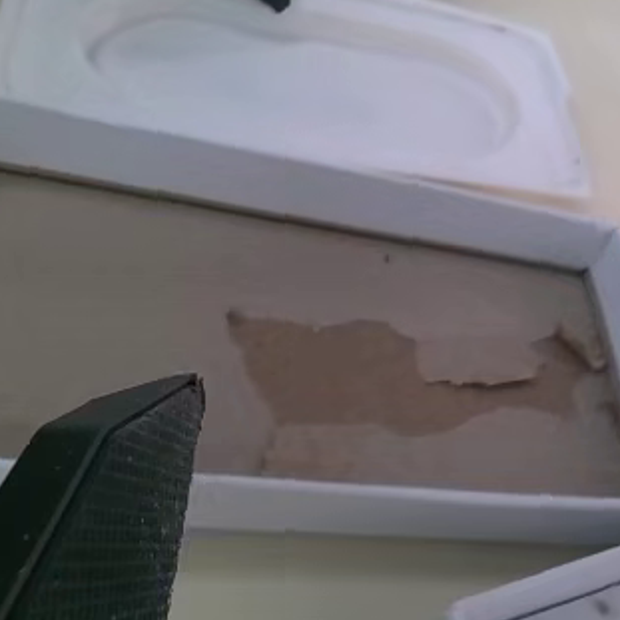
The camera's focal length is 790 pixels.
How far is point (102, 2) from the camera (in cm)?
26.4
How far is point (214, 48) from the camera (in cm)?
26.9
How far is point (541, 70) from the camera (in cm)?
34.2
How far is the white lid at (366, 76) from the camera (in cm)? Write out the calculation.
True size ≈ 21.2 cm
Endpoints: (2, 2), (569, 118)
Size in pixels = √((569 − 2)² + (118 − 2)²) = 579 px
Distance = focal length × true size ÷ size in pixels = 790 × 21.2 ÷ 579 = 28.9 cm
